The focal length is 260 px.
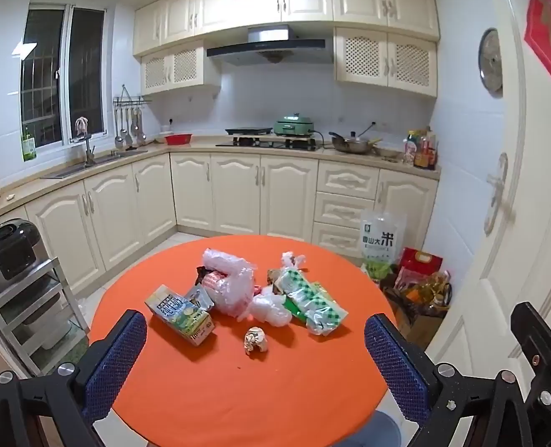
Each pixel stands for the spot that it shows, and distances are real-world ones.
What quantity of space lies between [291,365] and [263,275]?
0.251m

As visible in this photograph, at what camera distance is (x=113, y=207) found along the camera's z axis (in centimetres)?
164.4

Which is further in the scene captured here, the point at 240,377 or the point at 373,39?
the point at 373,39

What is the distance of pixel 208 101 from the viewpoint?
7.977ft

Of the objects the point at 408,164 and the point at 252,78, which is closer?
the point at 408,164

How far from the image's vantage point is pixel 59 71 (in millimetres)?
1340

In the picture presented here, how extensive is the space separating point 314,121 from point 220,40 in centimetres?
115.6

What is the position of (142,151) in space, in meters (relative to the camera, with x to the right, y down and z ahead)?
(-1.113, -0.628, 1.987)

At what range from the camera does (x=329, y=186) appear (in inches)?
70.96

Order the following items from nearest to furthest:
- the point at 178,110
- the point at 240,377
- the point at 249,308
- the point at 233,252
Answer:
the point at 240,377 < the point at 249,308 < the point at 233,252 < the point at 178,110

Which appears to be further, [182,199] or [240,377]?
[182,199]

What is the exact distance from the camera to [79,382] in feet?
0.177

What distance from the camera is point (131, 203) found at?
181.1cm

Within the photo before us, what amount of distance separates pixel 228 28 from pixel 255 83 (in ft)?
2.050

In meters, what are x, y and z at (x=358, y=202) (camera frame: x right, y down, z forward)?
(0.579, -0.148, 1.774)

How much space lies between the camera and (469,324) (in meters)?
0.623

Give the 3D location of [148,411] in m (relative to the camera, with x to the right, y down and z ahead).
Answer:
(-0.166, 0.250, 0.255)

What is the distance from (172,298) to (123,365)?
1.266ft

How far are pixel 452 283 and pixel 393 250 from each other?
61.4cm

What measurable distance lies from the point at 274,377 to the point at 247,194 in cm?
176.9

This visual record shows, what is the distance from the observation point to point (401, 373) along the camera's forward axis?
77mm

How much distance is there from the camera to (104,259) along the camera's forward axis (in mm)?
1618

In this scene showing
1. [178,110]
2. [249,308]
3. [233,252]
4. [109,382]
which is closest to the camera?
[109,382]
